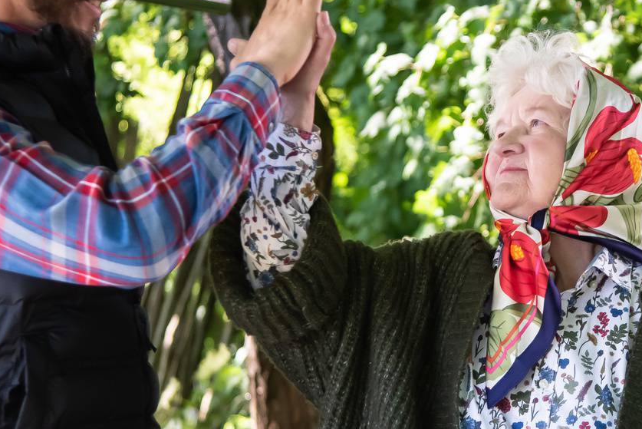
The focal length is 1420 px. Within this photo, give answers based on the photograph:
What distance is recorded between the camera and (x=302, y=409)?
4.58m

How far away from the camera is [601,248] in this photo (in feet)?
8.37

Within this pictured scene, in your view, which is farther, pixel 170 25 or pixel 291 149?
pixel 170 25

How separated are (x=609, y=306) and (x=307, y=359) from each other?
0.55 metres

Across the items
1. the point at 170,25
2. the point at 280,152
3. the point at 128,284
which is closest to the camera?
the point at 128,284

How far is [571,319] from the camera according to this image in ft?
8.16

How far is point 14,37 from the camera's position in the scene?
6.68ft

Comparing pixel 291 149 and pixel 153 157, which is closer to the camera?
pixel 153 157

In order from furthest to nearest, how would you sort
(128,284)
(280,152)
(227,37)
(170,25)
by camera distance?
(170,25), (227,37), (280,152), (128,284)

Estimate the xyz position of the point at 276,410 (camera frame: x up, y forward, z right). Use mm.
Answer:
(-626, 4540, -141)

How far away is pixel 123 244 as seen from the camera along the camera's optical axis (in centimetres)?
182

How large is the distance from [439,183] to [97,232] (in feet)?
9.10

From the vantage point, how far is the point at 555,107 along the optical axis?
2.52 metres

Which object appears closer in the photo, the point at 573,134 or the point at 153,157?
the point at 153,157

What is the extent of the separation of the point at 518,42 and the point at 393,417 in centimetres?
74

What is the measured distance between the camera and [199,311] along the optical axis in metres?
6.30

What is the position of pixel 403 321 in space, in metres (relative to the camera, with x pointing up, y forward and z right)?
(-0.19, 2.51, 0.15)

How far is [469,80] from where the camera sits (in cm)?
445

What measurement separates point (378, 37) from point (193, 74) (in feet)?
2.70

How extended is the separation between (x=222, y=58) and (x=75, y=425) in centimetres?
251

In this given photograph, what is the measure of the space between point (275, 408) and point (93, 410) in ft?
8.32

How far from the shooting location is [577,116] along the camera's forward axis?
2.50m

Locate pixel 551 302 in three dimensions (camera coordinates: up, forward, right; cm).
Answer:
(-15, 244, 40)
